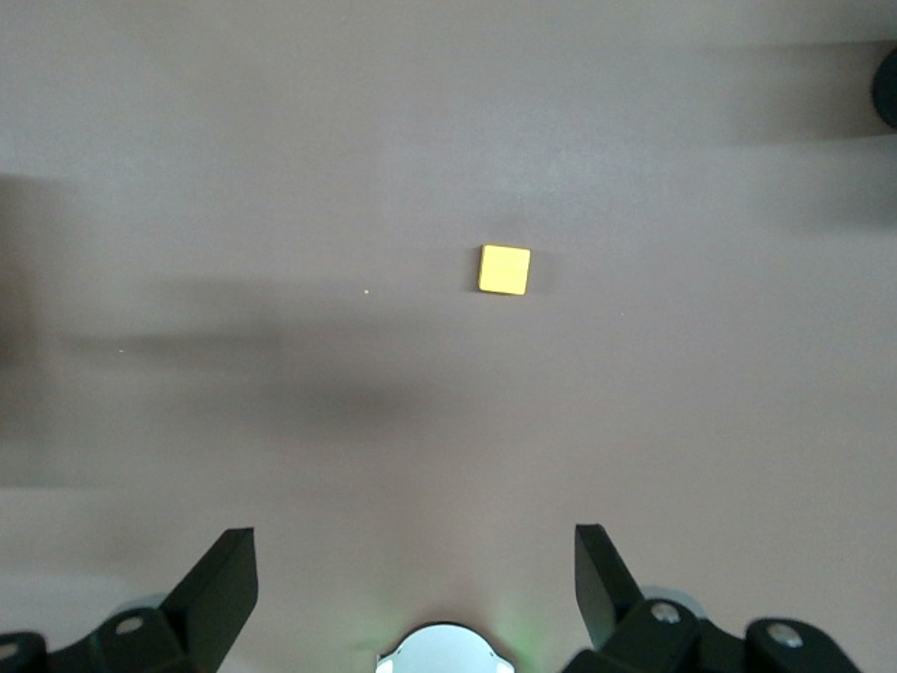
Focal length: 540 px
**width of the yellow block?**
My estimate is 50 millimetres.

